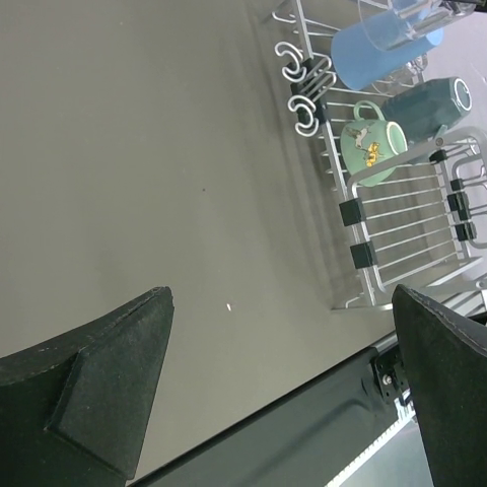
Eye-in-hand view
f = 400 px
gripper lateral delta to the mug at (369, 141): Right by 4 inches.
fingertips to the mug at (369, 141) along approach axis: 14 inches.
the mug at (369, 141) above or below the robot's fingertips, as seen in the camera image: Above.
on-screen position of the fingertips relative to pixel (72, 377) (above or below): Above.
